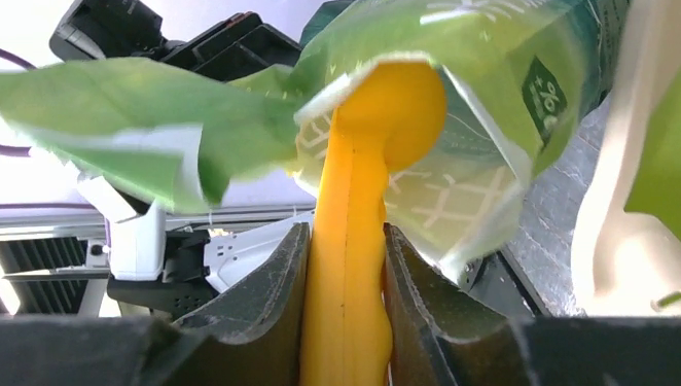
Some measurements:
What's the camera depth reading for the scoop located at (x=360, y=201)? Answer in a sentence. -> I'd say 13.1 cm.
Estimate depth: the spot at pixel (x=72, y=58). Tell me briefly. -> 34.1 cm, roughly.
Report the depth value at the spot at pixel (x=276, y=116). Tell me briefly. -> Roughly 16.1 cm.
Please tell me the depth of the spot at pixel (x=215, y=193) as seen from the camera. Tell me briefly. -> Estimated at 14.5 cm.
